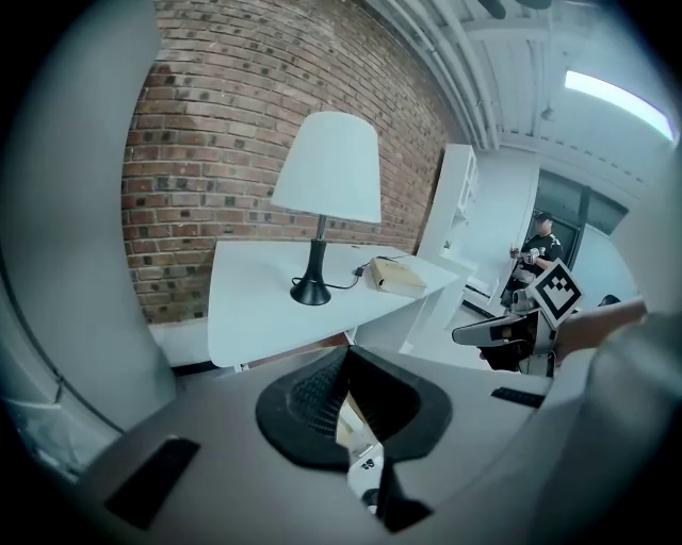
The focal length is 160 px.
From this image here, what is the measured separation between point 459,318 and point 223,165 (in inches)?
106.54

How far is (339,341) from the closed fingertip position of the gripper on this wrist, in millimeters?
411

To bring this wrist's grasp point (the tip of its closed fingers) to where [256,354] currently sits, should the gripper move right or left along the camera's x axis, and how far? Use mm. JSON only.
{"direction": "left", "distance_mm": 134}

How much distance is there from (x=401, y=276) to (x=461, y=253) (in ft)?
7.491

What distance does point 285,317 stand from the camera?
28.6cm

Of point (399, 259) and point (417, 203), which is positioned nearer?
point (399, 259)

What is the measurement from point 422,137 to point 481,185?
1571 millimetres

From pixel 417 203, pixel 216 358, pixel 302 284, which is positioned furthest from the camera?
pixel 417 203

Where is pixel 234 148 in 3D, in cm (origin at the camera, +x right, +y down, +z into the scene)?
(-42.0, -47.8, 46.1)

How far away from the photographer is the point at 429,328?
5.148 feet

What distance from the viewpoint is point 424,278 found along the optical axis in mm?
727

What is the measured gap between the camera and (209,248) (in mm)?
557

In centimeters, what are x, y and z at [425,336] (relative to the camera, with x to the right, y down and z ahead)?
(80.6, 64.4, 142.5)

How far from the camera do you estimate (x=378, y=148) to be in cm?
86.8

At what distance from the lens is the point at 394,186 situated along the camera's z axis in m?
1.105

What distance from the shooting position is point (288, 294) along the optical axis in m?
0.360

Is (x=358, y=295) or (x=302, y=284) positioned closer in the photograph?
(x=302, y=284)

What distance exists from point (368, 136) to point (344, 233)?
787mm

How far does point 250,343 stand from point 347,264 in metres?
0.488

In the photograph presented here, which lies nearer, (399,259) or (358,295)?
(358,295)

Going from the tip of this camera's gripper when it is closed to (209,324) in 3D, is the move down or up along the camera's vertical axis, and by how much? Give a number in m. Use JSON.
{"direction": "down", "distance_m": 0.033}

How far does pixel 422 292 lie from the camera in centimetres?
47.9

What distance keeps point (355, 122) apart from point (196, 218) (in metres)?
0.658

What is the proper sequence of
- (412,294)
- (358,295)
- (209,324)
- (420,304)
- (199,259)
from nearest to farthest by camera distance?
1. (209,324)
2. (358,295)
3. (412,294)
4. (199,259)
5. (420,304)

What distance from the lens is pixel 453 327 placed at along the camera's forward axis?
1.661 meters

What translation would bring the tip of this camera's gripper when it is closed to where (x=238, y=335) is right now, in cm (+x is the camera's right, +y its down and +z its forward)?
(-17.4, 4.8, 10.7)

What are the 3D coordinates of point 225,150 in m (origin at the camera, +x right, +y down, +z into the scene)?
(-0.450, -0.462, 0.443)
